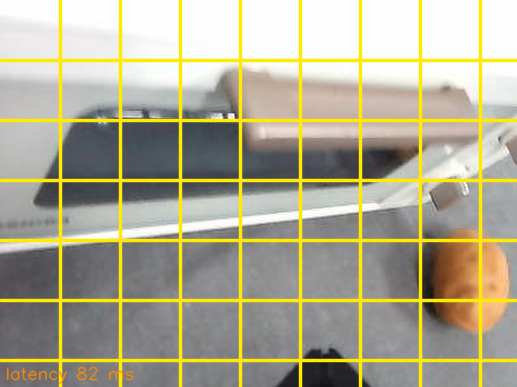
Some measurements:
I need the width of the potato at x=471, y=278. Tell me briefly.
For the potato at x=471, y=278, the width is 63 mm.
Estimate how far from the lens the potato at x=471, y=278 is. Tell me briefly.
The camera sees the potato at x=471, y=278 at a depth of 465 mm.
